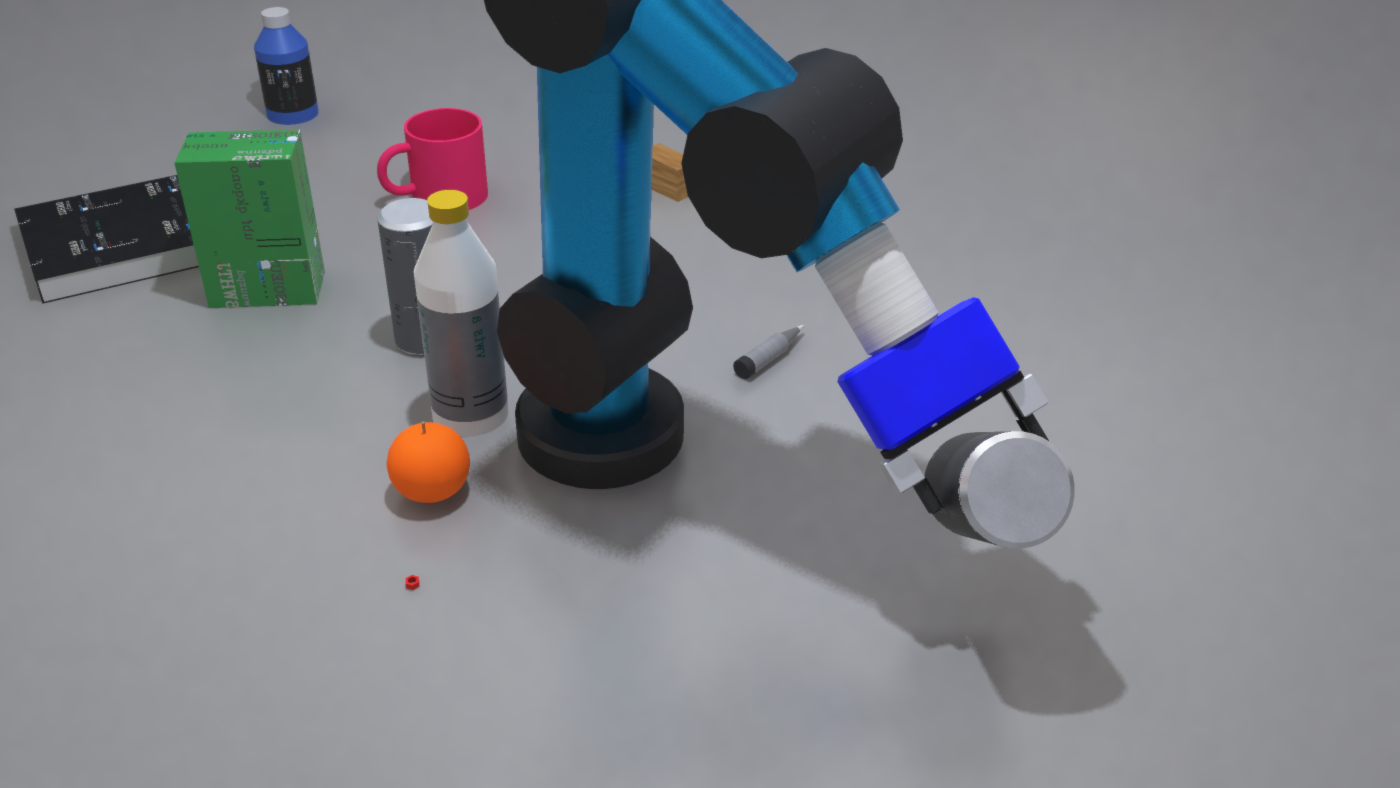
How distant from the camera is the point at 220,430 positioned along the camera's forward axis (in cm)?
114.4

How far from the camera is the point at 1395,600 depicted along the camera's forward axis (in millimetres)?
1003

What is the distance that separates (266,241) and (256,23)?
0.72 meters

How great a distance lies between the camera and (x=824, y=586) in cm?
100.7

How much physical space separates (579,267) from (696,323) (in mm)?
296

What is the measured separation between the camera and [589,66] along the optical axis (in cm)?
90.1

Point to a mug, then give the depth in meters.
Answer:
(441, 157), 1.401 meters

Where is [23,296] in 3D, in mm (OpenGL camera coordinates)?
(-636, 92, -1303)

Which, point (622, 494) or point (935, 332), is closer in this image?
point (935, 332)

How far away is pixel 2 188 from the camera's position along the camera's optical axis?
1471mm

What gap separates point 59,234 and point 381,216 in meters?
0.40

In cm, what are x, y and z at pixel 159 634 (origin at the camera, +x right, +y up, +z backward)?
(-37.5, -16.7, -96.1)

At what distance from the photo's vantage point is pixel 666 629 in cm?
97.1

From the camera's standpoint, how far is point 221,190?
4.002 feet

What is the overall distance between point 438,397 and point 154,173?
1.921 feet

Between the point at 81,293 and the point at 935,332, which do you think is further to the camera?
the point at 81,293

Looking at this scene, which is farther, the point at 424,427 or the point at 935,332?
the point at 424,427

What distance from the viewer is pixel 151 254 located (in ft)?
4.33

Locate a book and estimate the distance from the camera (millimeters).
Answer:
(107, 238), 1340 millimeters
